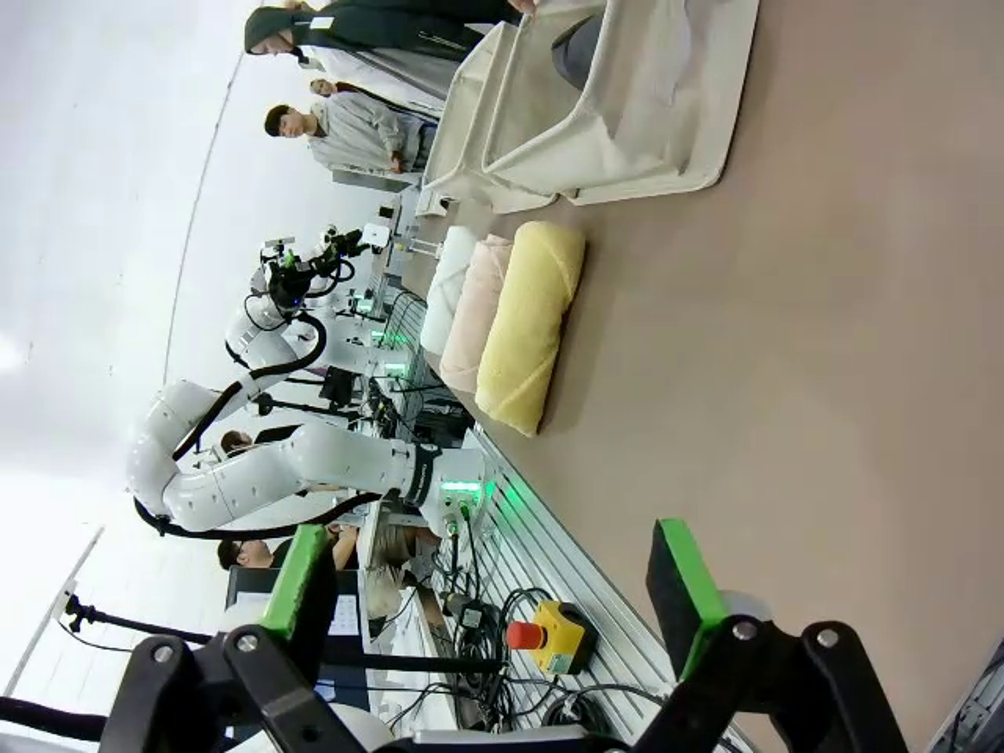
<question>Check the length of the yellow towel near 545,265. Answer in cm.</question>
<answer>Probably 21.0 cm.</answer>
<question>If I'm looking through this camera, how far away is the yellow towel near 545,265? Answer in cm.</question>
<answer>Maybe 57.0 cm.</answer>
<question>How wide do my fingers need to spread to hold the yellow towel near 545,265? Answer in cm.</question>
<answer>7.0 cm or so.</answer>
